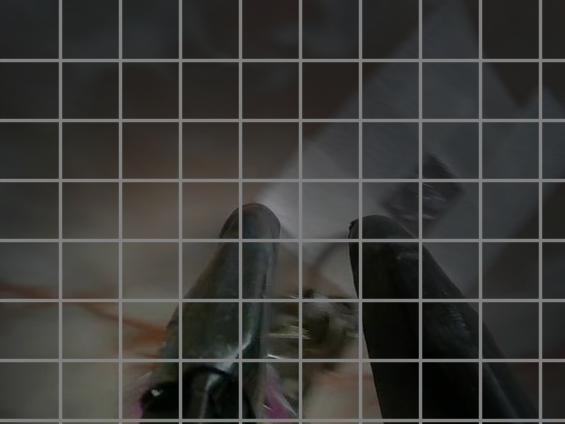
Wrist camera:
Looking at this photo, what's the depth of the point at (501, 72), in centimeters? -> 13 centimeters
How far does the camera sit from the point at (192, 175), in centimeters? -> 12 centimeters
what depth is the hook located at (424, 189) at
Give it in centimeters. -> 14 centimeters
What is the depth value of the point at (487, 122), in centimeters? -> 13 centimeters
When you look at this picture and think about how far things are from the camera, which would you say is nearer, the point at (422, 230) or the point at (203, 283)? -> the point at (203, 283)
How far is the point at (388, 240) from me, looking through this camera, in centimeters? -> 8 centimeters
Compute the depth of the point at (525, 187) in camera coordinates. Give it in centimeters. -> 15 centimeters
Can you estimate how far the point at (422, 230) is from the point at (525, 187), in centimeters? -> 5 centimeters
